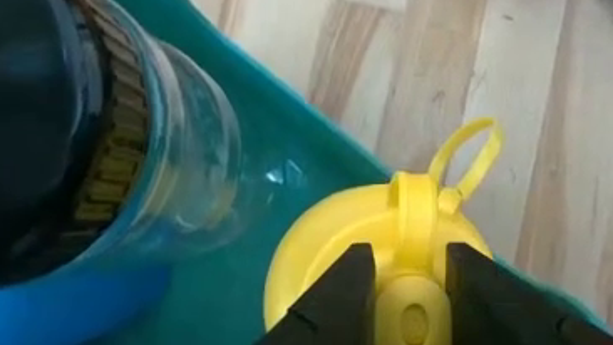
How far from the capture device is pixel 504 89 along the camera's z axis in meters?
0.289

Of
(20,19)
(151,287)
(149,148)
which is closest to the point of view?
(20,19)

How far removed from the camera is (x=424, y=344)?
0.093m

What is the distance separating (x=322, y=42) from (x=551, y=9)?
129 millimetres

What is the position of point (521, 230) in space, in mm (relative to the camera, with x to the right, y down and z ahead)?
(117, 32, 285)

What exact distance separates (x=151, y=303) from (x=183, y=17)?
0.503ft

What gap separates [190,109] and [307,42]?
0.564 ft

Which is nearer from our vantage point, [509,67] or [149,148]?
[149,148]

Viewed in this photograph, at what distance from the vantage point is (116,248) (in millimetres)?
126

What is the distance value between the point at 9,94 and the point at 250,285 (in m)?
0.222

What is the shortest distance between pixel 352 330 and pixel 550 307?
29mm

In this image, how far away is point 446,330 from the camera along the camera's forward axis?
0.093m

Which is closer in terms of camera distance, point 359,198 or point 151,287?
point 359,198

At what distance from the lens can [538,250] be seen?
11.17 inches

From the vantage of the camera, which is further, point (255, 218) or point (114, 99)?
point (255, 218)

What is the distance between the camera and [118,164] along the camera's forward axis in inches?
3.98

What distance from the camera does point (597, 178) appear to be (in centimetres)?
28.2

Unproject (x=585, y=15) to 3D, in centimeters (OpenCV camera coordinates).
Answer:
(15.5, -8.7, 28.6)

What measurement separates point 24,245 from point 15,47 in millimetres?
32

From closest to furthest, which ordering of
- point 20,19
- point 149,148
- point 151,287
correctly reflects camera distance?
point 20,19 < point 149,148 < point 151,287

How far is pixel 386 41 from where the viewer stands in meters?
0.297

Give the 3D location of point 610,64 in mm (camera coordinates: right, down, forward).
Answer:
(169, -60, 283)

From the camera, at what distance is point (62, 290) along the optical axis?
204mm
